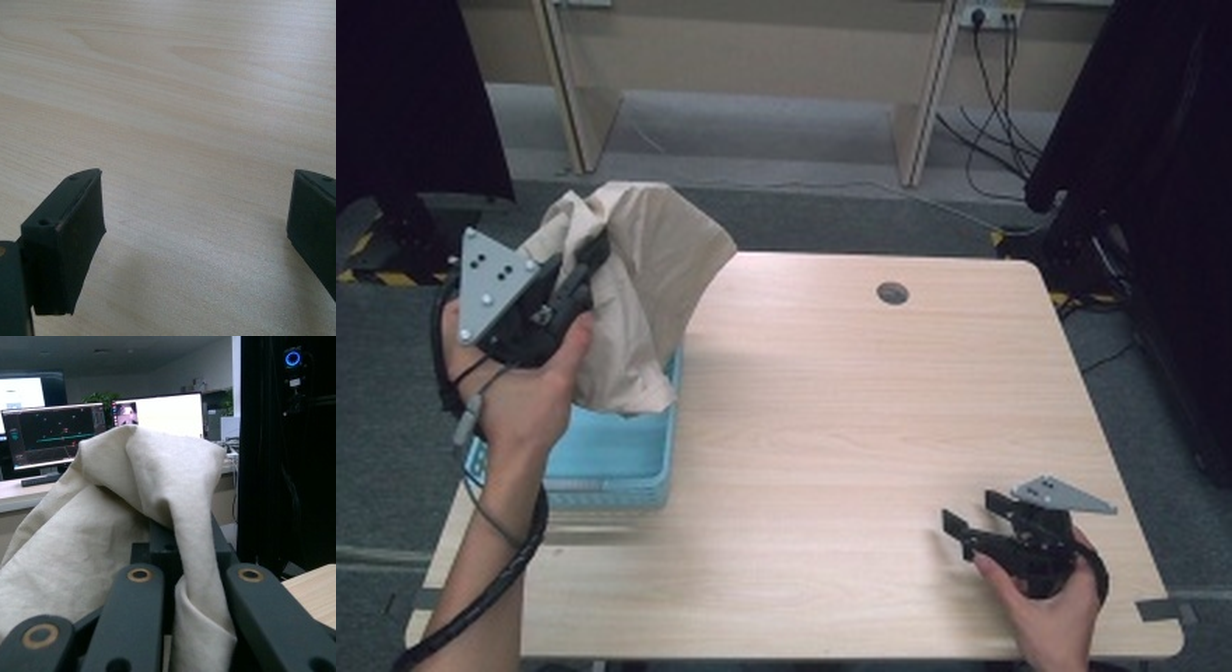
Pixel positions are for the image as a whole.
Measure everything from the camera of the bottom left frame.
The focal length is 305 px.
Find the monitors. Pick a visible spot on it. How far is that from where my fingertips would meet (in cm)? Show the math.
Where the fingertips would meet: at (179, 524), depth ≈ 11.4 cm
Monitors: at (53, 434), depth ≈ 191.3 cm
Ahead = object depth - fingertip depth = 191.3 - 11.4 = 179.9 cm
Right of the fingertips ≈ -63.9 cm
Down from the fingertips ≈ -44.7 cm
Total distance = √(ahead² + right² + down²) = √(179.9² + (-63.9)² + (-44.7)²) = 196.1 cm
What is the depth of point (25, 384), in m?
4.444
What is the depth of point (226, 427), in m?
2.755
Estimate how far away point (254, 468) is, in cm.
154.6
